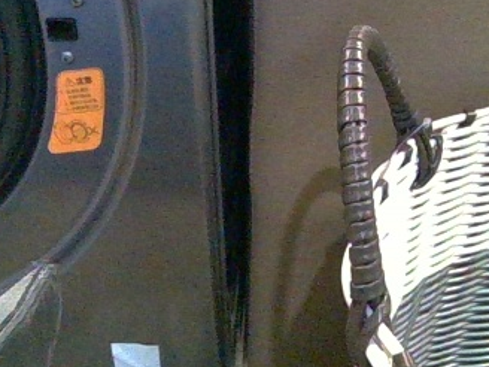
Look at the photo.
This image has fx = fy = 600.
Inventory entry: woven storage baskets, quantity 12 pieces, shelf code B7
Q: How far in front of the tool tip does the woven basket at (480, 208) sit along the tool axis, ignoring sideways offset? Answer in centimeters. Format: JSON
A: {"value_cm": 23.2}
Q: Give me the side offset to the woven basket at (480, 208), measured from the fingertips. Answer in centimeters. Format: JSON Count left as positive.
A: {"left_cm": -14.4}
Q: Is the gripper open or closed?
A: No gripper can be seen in the photo, so it isn't possible to tell.
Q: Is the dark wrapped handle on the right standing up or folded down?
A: Standing up
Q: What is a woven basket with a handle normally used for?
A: It is normally used for holding and carrying things.
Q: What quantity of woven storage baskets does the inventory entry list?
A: 12 pieces
